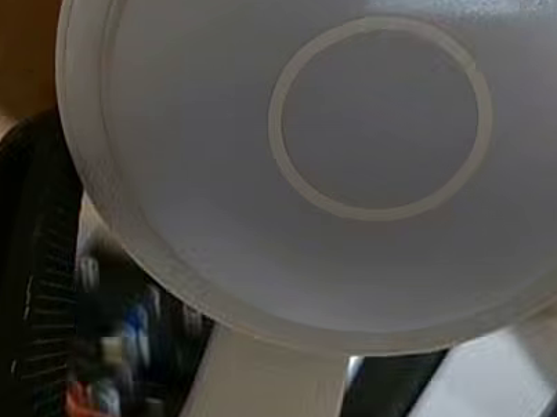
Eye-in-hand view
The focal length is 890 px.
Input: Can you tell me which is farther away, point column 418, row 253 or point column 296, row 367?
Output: Of the pair point column 418, row 253 and point column 296, row 367, the one farther out is point column 296, row 367.
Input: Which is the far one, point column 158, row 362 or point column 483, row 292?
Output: Of point column 158, row 362 and point column 483, row 292, the camera is farther from point column 158, row 362.
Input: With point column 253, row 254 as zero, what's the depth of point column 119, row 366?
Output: With point column 253, row 254 set to zero depth, point column 119, row 366 sits at 32.2 cm.
